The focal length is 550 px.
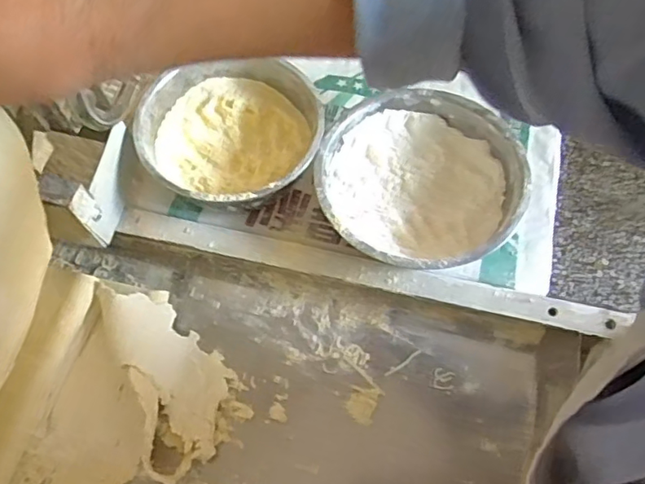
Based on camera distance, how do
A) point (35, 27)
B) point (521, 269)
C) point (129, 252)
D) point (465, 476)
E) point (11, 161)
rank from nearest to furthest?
point (35, 27) → point (11, 161) → point (465, 476) → point (521, 269) → point (129, 252)

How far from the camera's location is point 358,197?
68.3 centimetres

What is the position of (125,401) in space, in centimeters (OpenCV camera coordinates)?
(-22.7, 18.3, 63.8)

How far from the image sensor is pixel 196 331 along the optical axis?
2.234ft

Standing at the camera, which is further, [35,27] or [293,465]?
[293,465]

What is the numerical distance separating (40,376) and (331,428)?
1.090 feet

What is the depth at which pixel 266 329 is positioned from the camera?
2.230 ft

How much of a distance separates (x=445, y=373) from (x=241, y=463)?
0.830 ft

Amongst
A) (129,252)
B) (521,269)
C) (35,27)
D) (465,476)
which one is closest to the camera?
(35,27)

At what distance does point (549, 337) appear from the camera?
654 millimetres

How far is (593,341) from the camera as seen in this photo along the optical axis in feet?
2.028

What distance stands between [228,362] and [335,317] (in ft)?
0.460

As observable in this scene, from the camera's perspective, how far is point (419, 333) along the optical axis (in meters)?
0.670

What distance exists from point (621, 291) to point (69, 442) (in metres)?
1.167

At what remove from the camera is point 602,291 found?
4.171ft

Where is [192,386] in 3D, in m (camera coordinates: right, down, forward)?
(-0.153, 0.170, 0.652)

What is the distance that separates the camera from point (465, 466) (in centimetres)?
60.2

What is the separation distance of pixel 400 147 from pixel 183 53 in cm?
48.1

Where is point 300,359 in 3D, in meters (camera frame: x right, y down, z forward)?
(-0.026, 0.141, 0.662)

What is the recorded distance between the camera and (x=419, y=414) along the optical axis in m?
0.628

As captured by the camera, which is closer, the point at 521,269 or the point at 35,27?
the point at 35,27

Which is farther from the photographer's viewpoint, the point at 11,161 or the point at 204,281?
the point at 204,281

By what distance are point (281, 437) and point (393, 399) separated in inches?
5.30
